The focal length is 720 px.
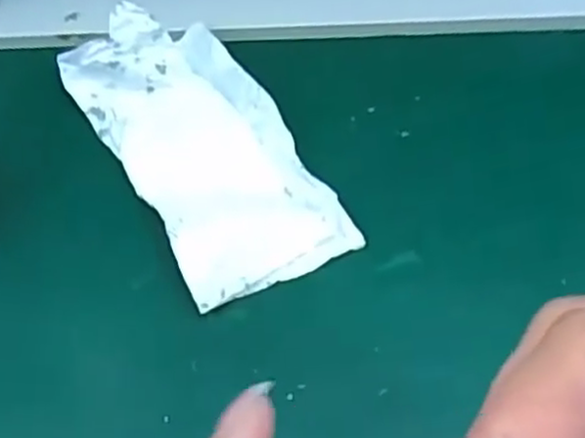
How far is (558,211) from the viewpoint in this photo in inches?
12.40

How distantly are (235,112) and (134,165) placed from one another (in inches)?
2.05

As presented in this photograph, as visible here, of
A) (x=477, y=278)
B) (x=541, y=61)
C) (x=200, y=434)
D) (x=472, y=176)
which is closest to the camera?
(x=200, y=434)

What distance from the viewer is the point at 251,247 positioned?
0.969ft

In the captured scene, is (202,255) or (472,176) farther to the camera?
(472,176)

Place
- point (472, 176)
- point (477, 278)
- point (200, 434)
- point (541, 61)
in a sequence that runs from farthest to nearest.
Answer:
point (541, 61), point (472, 176), point (477, 278), point (200, 434)

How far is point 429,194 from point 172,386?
14.0 cm

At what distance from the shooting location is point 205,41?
0.366 m

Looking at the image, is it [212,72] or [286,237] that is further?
[212,72]

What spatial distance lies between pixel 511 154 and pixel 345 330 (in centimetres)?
12.0

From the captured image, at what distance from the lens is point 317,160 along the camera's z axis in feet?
1.059

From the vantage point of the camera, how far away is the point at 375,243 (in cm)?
30.2

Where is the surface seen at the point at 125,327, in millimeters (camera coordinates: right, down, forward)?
(-68, 44, 289)

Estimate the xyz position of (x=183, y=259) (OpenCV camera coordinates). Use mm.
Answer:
(-43, 16, 284)

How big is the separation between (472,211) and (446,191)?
0.60 inches

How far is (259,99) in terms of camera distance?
33.1 cm

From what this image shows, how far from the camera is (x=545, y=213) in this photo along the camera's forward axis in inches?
12.41

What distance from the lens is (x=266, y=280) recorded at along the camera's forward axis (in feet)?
0.957

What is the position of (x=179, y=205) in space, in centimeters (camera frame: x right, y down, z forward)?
(-4.7, -0.5, 29.7)

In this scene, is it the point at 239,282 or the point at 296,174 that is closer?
the point at 239,282

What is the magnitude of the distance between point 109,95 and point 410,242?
0.161 meters

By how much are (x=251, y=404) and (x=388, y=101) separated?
0.767 ft

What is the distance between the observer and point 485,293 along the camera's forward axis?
293 mm
